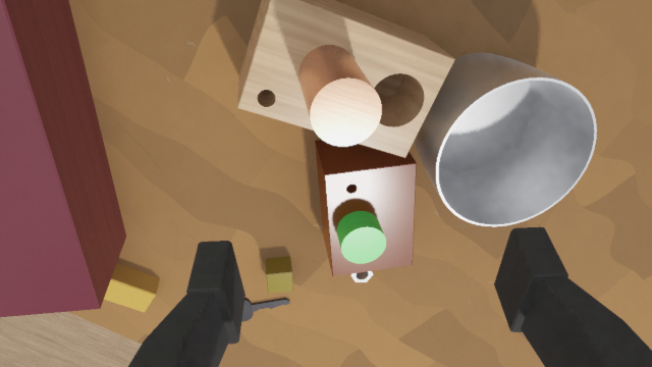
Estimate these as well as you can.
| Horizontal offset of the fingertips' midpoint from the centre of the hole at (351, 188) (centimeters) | 6 |
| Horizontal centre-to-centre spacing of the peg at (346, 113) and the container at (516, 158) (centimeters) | 12 |
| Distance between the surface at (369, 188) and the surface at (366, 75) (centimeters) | 7 |
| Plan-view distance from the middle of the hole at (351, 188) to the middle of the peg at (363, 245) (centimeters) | 3 |
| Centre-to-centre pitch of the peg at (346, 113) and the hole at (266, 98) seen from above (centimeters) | 3 |
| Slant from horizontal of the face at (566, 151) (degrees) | 87 |
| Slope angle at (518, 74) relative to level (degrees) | 90 |
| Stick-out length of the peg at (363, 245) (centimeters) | 2 |
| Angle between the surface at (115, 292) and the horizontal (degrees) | 0 |
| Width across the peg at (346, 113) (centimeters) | 3 |
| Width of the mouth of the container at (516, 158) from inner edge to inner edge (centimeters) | 9 |
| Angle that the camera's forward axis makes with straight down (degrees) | 32 |
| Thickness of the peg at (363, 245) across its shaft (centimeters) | 3 |
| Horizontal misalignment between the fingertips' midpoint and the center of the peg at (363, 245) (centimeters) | 10 |
